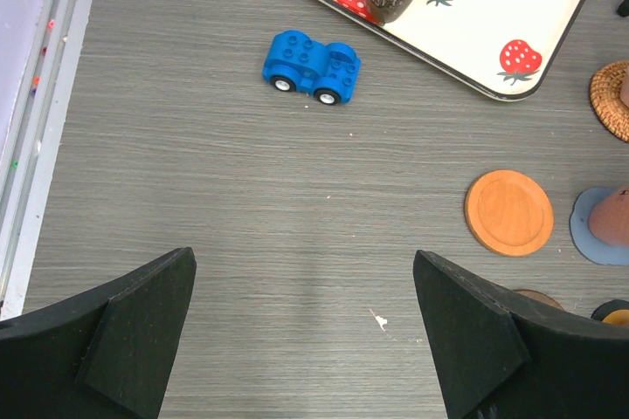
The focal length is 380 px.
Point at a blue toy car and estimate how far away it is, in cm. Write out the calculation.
Location: (311, 67)
Edges: (268, 55), (356, 80)
Span in the image = √((356 − 268)² + (80 − 55)²) = 91 px
Actual span ≈ 9.2 cm
Distance from the camera = focal length × actual span / span in the image = 380 × 9.2 / 91 = 38.4 cm
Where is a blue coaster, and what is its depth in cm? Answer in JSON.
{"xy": [599, 252], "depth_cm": 37.5}
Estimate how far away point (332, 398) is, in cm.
32.8
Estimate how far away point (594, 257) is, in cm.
37.4
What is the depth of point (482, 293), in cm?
9.5
